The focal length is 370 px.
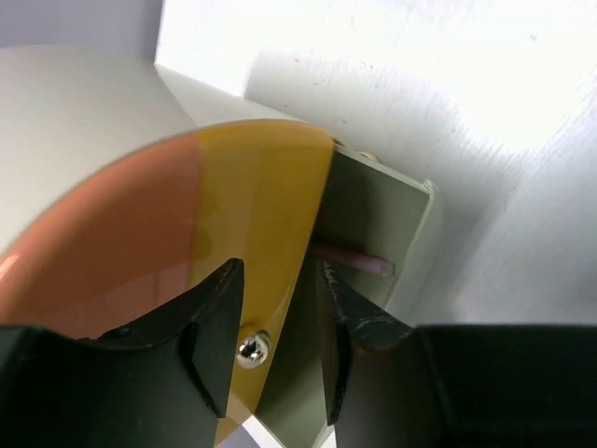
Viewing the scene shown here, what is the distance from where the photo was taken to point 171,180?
0.120 m

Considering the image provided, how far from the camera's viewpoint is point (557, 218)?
209 mm

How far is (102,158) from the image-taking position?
4.42 inches

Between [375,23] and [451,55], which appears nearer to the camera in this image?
[451,55]

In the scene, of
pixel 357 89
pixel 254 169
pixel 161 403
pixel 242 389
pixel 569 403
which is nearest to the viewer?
pixel 569 403

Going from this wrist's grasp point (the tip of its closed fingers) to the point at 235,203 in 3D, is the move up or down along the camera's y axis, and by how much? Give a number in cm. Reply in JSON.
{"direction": "up", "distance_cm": 2.7}

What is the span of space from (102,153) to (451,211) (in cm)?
21.3

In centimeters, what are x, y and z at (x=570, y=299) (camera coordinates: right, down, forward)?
(16.5, 4.2, 21.4)

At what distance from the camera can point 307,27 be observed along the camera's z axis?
285 millimetres

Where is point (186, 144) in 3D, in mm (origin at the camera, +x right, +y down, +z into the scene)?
(-35, -28, 122)

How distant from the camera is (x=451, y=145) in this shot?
237mm

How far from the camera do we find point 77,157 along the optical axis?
114 mm

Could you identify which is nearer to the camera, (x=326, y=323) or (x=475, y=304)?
(x=326, y=323)

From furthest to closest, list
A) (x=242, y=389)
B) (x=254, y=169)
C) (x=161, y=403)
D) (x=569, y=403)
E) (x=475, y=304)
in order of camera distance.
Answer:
(x=475, y=304)
(x=242, y=389)
(x=254, y=169)
(x=161, y=403)
(x=569, y=403)

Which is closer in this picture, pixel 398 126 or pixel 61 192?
pixel 61 192

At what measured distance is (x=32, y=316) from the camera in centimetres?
10.5

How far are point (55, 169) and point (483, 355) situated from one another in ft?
0.408

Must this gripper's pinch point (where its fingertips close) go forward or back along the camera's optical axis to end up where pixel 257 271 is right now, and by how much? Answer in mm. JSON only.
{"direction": "forward", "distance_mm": 28}

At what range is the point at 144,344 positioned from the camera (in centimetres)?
6.3

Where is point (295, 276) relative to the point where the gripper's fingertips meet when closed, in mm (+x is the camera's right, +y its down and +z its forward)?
(7, 11, 58)

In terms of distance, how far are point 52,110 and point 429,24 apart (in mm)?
218

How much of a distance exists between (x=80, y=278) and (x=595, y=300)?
10.13 inches

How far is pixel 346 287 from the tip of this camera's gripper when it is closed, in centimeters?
4.5

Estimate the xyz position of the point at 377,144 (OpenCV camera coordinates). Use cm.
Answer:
(6.3, -6.1, 27.0)

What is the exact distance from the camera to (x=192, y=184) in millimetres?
127

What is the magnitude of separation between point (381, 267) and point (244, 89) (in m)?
0.230
